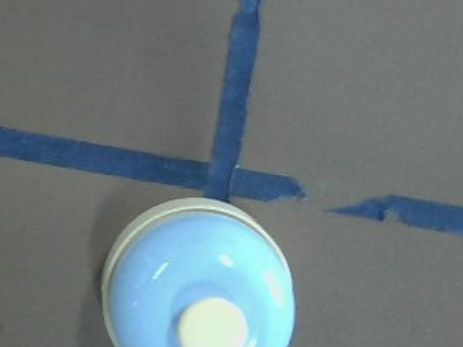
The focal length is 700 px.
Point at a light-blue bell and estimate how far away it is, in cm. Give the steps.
Pixel: (196, 285)
Edge pixels: (105, 311), (292, 288)
Size in pixels = √((292 - 105)² + (311 - 288)²) = 188 px
Real size ≈ 5.8 cm
Distance = focal length × real size / size in pixels = 700 × 5.8 / 188 = 21.6 cm
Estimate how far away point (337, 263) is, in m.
0.245
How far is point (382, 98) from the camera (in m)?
0.242
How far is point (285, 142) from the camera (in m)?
0.242
